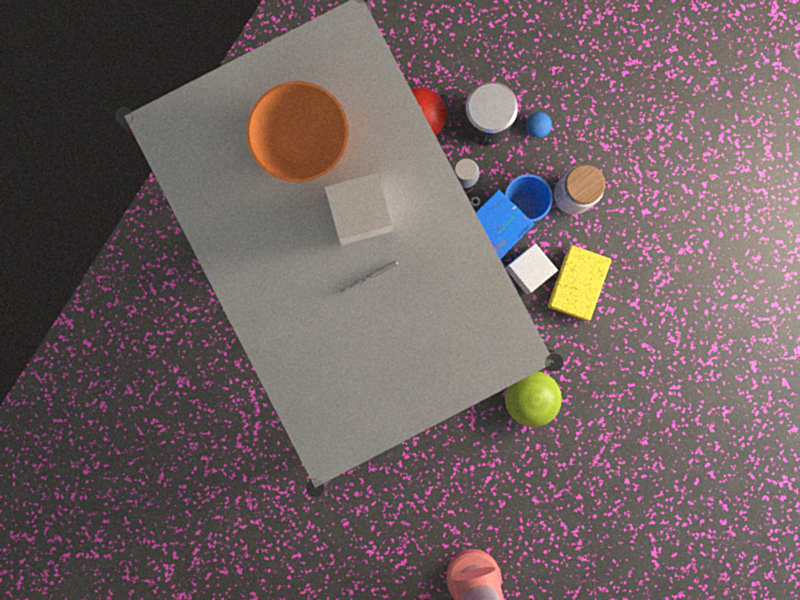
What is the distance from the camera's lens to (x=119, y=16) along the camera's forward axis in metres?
2.643

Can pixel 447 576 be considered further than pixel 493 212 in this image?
Yes

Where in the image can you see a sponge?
[579, 283]

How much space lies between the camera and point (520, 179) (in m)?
1.619

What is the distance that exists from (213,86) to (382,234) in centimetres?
22.1

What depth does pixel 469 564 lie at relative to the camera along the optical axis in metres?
1.628

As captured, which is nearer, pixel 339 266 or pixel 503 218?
pixel 339 266

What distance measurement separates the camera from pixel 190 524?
1.665 m

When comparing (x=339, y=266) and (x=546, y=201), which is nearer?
(x=339, y=266)

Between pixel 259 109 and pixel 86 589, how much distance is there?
0.922 metres

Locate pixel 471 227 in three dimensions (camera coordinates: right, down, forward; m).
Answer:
(0.070, -0.071, 1.081)

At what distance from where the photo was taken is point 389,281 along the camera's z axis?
107.9 cm

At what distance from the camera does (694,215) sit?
5.537 feet

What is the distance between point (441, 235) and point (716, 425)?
777 mm

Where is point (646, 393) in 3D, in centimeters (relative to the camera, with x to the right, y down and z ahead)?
(37.2, 14.1, 167.5)

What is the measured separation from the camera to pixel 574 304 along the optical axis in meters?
1.645

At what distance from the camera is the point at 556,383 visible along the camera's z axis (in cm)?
163.1

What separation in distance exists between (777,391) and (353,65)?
92.6 cm
